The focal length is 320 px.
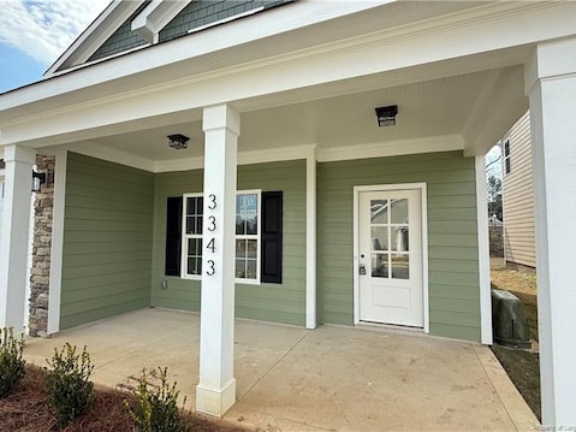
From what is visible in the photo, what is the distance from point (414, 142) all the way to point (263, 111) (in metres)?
2.24

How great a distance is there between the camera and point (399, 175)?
452 cm

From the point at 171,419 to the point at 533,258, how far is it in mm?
10082

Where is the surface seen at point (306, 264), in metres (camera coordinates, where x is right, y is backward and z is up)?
(0.26, -4.65, -0.71)

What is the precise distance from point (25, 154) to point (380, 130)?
4.36 metres

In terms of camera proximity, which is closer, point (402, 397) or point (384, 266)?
point (402, 397)

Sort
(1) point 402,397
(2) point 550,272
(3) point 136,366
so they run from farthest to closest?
1. (3) point 136,366
2. (1) point 402,397
3. (2) point 550,272

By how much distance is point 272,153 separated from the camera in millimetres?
4916

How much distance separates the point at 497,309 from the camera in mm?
4135

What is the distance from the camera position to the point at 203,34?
2269 millimetres

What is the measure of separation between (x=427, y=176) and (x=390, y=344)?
7.43ft

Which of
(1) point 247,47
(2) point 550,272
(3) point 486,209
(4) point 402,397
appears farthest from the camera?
(3) point 486,209

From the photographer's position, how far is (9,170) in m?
3.68

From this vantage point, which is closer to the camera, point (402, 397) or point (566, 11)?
point (566, 11)

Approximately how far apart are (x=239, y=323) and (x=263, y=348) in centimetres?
115

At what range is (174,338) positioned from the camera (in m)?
4.01

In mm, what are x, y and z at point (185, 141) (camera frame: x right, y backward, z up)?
(-1419, -4316, 1029)

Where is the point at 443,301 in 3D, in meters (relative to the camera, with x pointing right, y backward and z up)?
(2.04, -4.25, -1.13)

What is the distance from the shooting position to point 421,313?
441 centimetres

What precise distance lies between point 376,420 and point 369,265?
251 centimetres

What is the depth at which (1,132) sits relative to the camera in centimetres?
364

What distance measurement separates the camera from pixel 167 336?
4.09m

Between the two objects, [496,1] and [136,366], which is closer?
[496,1]
